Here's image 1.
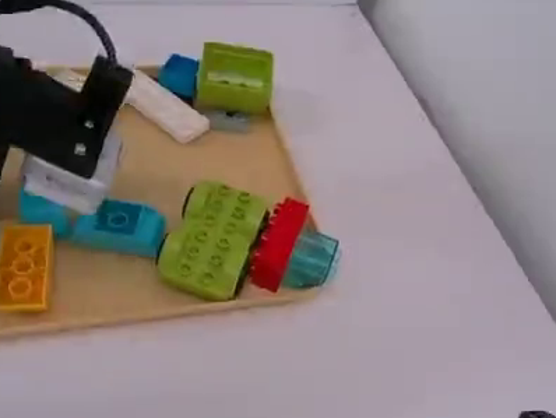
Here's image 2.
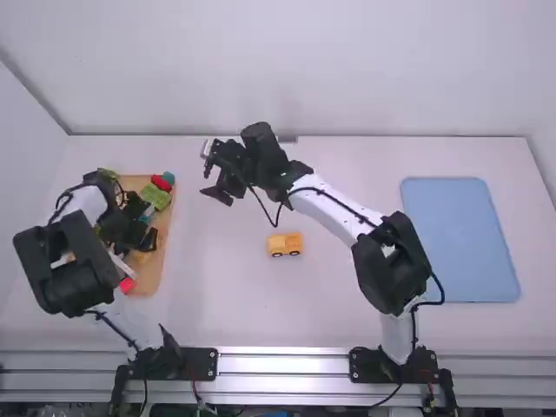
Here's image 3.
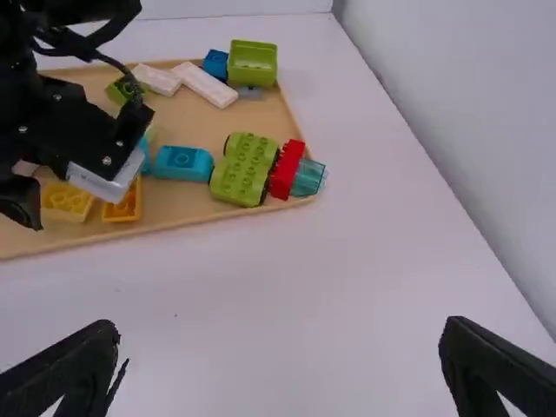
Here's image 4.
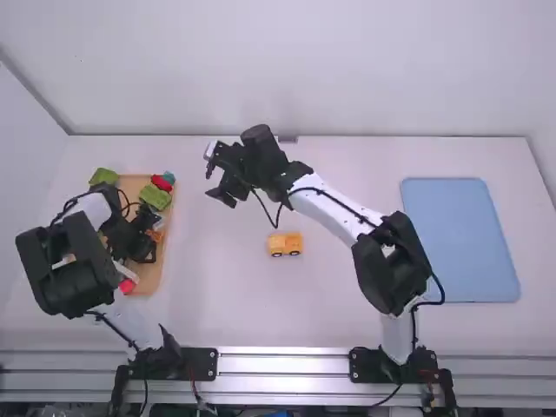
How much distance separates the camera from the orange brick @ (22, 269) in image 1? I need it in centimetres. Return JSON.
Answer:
{"value_cm": 34.8}
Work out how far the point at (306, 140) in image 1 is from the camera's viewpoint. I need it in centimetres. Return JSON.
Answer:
{"value_cm": 51.8}
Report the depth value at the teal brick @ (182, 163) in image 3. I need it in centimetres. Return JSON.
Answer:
{"value_cm": 36.7}
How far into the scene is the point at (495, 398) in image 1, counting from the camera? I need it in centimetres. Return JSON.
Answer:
{"value_cm": 37.4}
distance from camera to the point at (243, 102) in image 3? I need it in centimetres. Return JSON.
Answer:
{"value_cm": 46.4}
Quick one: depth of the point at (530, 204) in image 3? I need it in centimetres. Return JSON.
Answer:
{"value_cm": 36.1}
